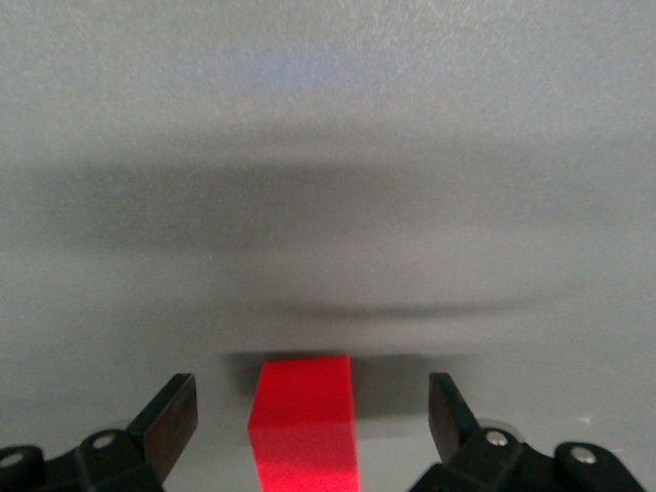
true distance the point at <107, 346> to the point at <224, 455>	7 cm.
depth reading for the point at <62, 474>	10 cm.
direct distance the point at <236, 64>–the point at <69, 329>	12 cm.
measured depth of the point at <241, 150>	13 cm.
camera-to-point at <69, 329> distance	16 cm.
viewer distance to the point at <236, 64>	12 cm.
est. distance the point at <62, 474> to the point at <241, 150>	10 cm.
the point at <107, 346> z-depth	16 cm.
